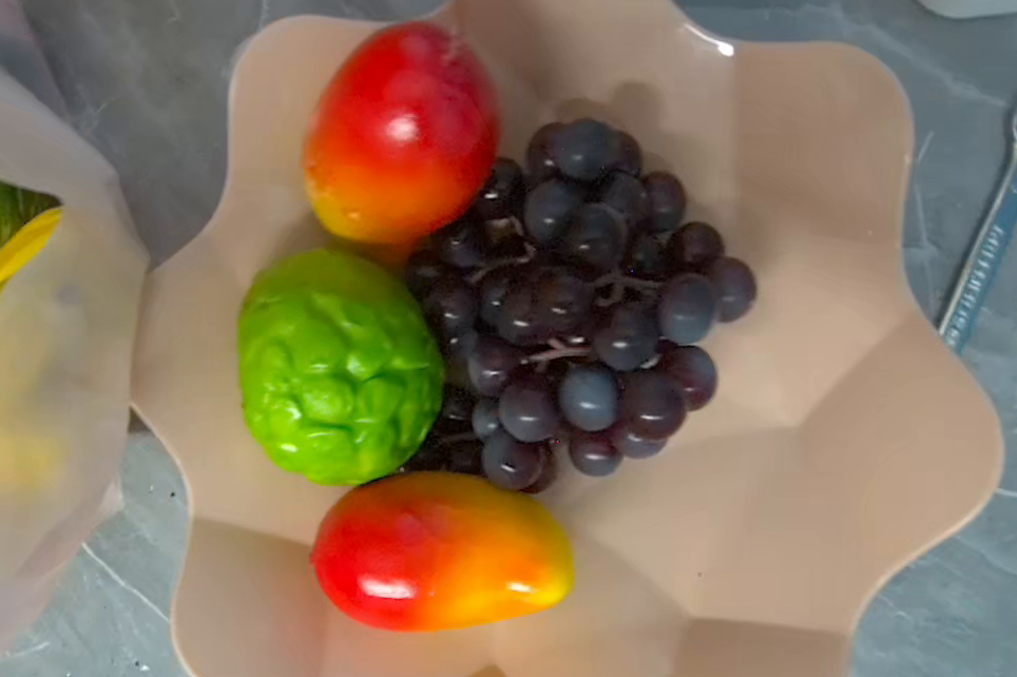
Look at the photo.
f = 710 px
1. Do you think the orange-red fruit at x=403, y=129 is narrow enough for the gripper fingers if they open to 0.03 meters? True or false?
false
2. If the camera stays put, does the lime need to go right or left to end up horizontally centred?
right
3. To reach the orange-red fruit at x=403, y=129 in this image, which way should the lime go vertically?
up
